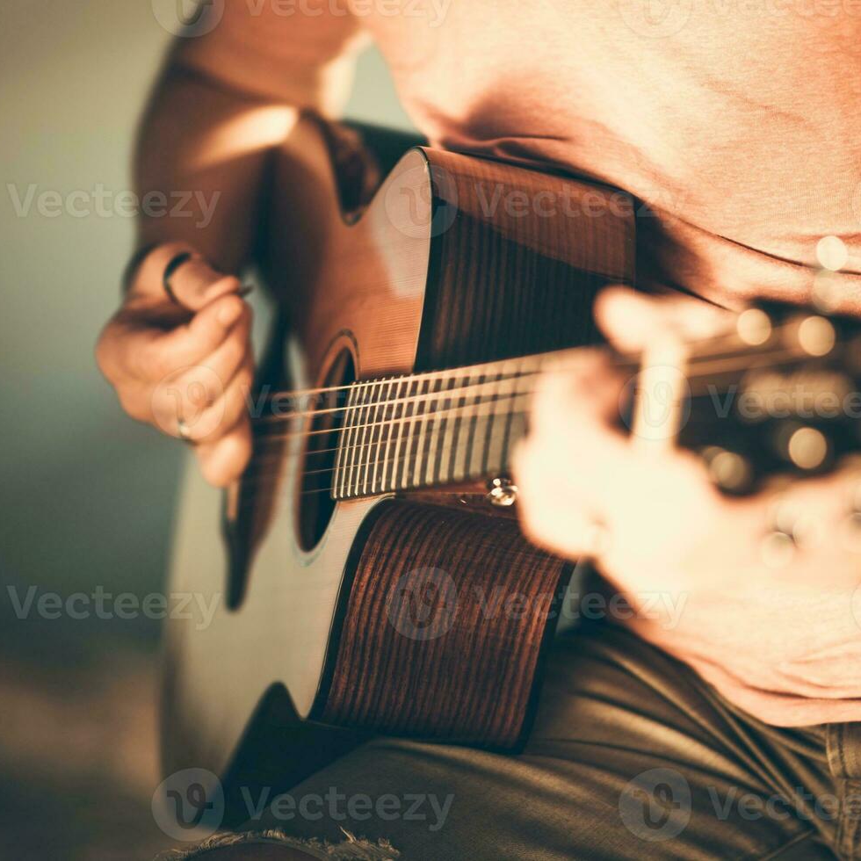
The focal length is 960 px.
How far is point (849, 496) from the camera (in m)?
0.360
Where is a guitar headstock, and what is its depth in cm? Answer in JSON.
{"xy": [808, 398], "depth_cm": 36.2}
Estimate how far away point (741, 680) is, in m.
0.647
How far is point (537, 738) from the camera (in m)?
0.662
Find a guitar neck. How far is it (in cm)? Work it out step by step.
Location: (435, 426)
Edge pixels: (334, 467), (561, 354)
Size in pixels = √((561 - 334)² + (467 - 354)²) = 254 px
True size ≈ 14.9 cm
Depth = focal length × true size / size in pixels = 960 × 14.9 / 254 = 56.3 cm
